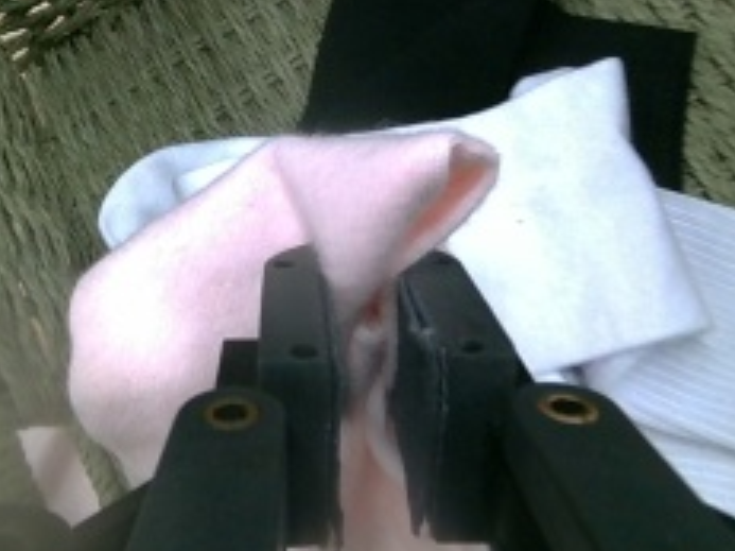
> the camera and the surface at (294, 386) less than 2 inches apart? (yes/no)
no
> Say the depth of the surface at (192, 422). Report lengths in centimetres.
approximately 6.8 centimetres
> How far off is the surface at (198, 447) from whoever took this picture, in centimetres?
approximately 6.4 centimetres
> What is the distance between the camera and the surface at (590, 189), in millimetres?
approximately 200 millimetres
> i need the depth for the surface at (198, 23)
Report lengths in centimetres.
approximately 25.0 centimetres
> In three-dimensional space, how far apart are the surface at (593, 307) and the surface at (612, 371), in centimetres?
approximately 1.8 centimetres
